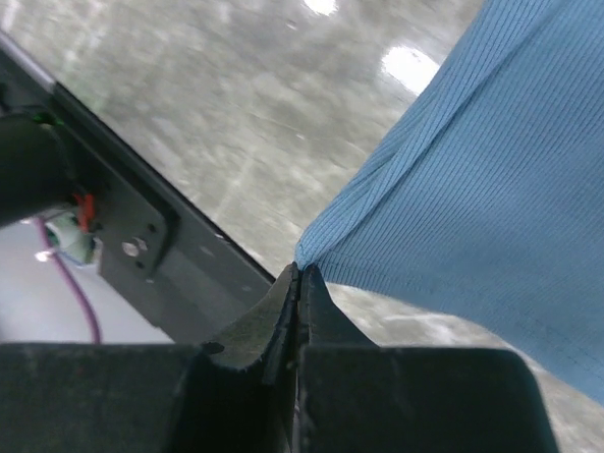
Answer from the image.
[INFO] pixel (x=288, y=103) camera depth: 0.17 metres.
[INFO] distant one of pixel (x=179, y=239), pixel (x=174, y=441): Pixel (x=179, y=239).
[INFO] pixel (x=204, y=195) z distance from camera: 0.23 metres.
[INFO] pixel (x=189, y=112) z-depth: 0.21 metres.
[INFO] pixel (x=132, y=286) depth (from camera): 0.30 metres.
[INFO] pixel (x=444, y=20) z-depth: 0.13 metres.
